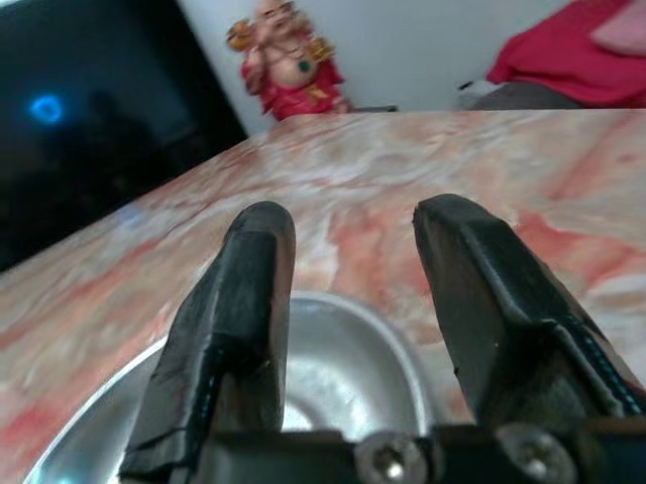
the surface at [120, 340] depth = 35.1 cm
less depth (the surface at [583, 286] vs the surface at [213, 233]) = the surface at [583, 286]
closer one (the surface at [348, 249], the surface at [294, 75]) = the surface at [348, 249]
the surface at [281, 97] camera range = 106.6 cm
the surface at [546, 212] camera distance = 25.4 cm
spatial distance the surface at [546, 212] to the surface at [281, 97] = 92.3 cm
